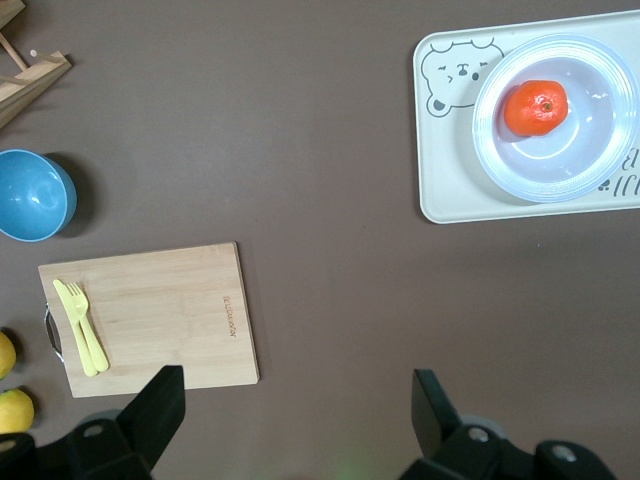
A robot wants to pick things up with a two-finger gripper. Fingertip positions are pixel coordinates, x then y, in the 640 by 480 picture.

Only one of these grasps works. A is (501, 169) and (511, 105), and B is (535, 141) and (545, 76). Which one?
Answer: B

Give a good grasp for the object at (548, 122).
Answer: [[523, 140], [548, 76]]

